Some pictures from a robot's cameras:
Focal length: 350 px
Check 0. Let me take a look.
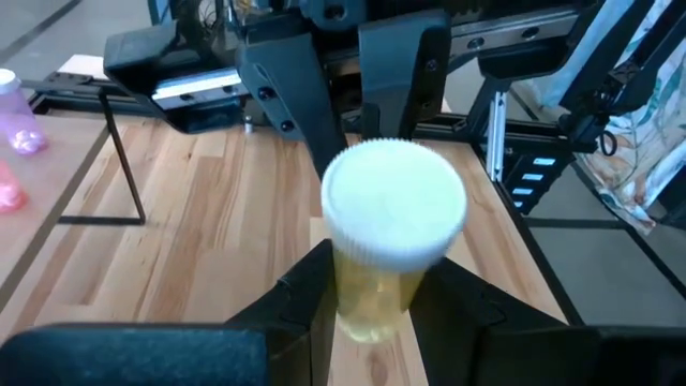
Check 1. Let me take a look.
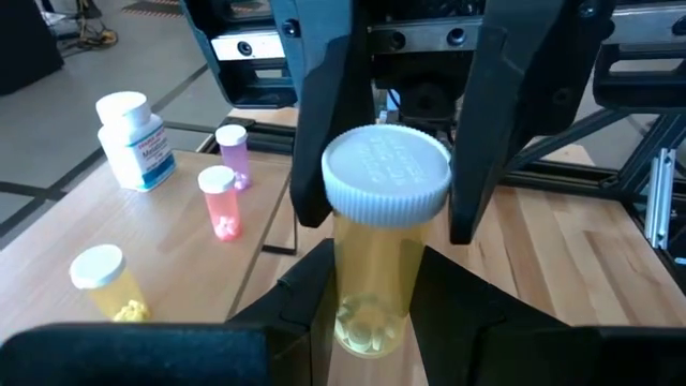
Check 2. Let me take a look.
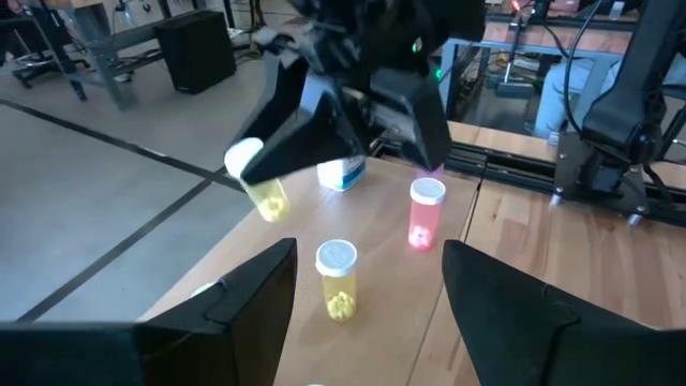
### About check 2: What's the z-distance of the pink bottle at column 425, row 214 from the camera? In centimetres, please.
Around 27.7 centimeters.

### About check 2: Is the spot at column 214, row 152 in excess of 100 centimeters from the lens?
Yes.

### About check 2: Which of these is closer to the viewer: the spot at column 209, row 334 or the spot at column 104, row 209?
Looks like the spot at column 209, row 334.

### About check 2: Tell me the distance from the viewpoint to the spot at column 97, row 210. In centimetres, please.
185.8 centimeters from the camera.

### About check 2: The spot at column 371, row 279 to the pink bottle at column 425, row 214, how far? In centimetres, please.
6.8 centimeters

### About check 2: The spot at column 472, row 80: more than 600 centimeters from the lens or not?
No.

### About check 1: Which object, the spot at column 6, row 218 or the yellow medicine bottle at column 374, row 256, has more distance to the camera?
The spot at column 6, row 218 is more distant.

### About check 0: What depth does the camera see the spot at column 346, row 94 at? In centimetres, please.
Its depth is about 14.0 centimeters.

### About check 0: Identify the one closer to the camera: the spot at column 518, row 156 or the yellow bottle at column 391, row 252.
Looks like the yellow bottle at column 391, row 252.

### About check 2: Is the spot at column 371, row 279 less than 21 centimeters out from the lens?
No.

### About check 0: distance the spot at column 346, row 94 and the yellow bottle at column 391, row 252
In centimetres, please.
Roughly 9.1 centimeters.

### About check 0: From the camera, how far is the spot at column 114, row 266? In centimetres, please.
Roughly 38.0 centimeters from the viewpoint.

